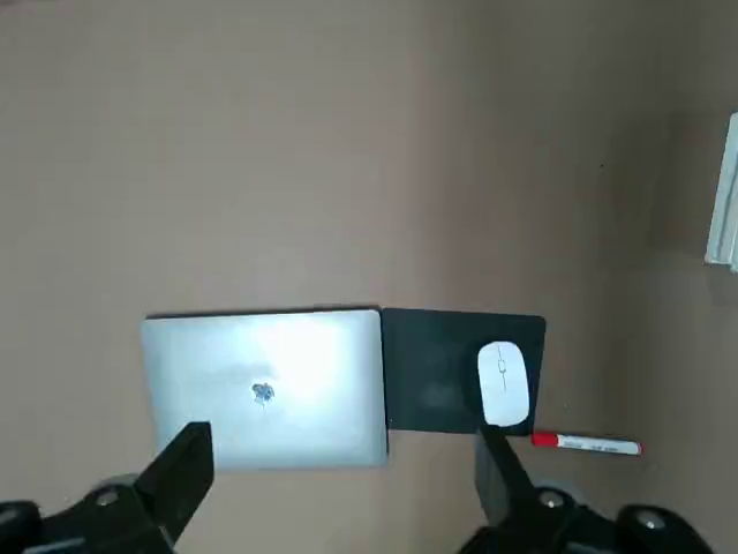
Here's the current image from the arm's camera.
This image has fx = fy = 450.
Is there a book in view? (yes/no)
No

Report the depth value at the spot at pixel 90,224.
About 55.0cm

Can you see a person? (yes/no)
No

